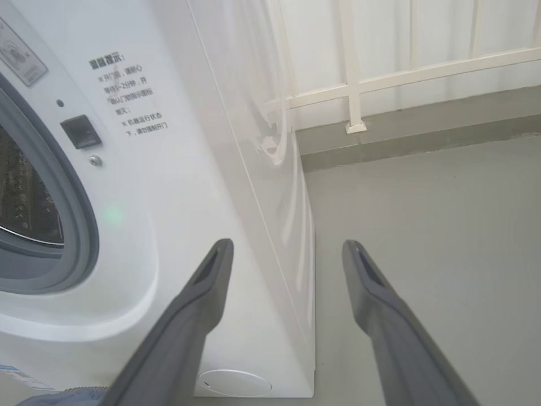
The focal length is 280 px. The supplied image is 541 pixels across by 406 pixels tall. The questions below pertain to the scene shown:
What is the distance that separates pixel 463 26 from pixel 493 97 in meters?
0.30

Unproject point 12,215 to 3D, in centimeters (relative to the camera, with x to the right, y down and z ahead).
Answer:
(-43.0, 2.0, 46.2)

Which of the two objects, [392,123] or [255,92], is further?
[392,123]

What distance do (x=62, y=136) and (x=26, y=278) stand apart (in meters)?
0.24

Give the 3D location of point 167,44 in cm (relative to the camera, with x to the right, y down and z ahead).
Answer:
(-5.6, -8.6, 15.8)

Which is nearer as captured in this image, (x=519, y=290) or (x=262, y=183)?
(x=262, y=183)

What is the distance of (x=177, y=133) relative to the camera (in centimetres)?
18.2

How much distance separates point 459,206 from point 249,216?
2.244ft

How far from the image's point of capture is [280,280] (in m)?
0.31

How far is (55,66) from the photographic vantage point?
0.19 metres

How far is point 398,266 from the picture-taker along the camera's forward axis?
0.59m

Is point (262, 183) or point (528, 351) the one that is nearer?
point (262, 183)

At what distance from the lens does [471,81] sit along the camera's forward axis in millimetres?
1044

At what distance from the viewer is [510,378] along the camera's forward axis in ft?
1.20

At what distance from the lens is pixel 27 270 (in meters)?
0.35

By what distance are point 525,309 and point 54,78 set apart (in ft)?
2.25

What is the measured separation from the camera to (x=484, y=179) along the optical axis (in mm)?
759
